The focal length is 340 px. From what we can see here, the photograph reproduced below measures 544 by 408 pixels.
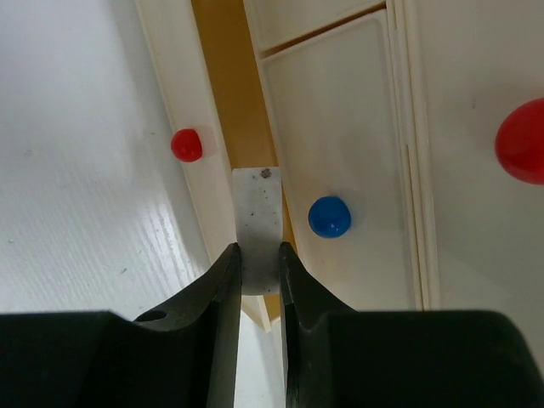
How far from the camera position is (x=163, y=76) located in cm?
20.5

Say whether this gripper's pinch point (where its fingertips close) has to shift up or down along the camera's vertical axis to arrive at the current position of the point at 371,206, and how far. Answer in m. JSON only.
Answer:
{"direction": "up", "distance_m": 0.019}

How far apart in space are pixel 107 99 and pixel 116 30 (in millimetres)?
40

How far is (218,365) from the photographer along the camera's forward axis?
2.84 inches

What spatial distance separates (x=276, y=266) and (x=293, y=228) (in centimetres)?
4.5

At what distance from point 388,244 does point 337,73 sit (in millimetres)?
69

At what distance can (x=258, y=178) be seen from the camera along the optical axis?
144 mm

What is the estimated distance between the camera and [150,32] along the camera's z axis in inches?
7.79

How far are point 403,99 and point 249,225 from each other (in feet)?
0.257

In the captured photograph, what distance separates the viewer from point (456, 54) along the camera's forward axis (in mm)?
87

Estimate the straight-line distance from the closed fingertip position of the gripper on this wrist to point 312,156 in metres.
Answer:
0.048

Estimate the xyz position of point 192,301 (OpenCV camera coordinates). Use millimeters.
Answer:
(-20, 24, 84)

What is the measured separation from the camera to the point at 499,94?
8.2 cm

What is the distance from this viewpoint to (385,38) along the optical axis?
0.101m

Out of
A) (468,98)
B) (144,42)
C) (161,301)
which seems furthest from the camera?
(161,301)

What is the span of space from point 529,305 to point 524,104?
5.7cm

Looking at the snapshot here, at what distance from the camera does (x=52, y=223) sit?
0.196 meters

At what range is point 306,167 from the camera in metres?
0.161

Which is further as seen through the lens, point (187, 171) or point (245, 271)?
point (187, 171)

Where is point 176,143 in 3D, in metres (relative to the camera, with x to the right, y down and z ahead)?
(-0.054, -0.035, 0.187)

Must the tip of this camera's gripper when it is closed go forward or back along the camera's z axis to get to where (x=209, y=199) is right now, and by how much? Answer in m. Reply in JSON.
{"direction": "forward", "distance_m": 0.054}

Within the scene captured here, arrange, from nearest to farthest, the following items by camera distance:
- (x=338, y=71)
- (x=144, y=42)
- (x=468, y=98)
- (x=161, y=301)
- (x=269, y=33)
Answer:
(x=468, y=98) → (x=338, y=71) → (x=269, y=33) → (x=144, y=42) → (x=161, y=301)

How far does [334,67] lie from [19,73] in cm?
16.7

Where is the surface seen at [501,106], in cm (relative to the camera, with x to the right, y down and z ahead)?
(5.7, -2.5, 8.2)

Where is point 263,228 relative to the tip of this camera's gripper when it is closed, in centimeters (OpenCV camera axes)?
(0.1, -1.0, -0.2)

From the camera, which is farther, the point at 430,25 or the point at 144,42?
the point at 144,42

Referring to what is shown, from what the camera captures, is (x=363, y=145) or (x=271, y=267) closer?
(x=363, y=145)
